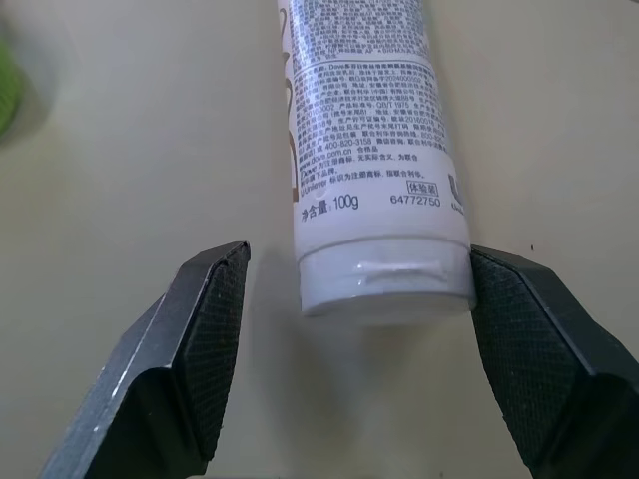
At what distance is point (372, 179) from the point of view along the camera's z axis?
0.09 m

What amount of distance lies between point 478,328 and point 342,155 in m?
0.05

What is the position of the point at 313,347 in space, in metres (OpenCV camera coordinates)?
(0.000, 0.030, 0.108)

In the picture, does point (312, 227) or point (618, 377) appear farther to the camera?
point (312, 227)

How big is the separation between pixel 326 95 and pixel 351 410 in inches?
3.18

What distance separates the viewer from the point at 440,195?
0.09 m

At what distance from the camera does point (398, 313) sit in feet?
0.30

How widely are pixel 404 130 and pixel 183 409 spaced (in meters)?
0.07

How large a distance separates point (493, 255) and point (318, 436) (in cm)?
6.2

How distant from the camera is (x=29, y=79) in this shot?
15.1 cm

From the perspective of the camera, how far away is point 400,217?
0.08 metres

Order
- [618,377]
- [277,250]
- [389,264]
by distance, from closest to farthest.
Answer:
[618,377], [389,264], [277,250]

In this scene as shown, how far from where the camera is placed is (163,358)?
0.06m

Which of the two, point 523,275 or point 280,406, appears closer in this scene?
point 523,275

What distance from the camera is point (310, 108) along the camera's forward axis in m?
0.10

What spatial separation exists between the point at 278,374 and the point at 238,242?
37 millimetres

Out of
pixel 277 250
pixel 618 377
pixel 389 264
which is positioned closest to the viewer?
pixel 618 377

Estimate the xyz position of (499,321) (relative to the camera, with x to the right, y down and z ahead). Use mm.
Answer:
(37, 17, 78)

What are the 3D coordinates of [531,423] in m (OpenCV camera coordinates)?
(0.037, 0.032, 0.067)

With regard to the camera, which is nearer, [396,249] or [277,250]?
[396,249]

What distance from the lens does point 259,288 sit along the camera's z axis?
114mm

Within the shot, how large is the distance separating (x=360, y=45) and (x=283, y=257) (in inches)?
2.44

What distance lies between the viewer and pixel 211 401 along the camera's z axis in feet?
0.23
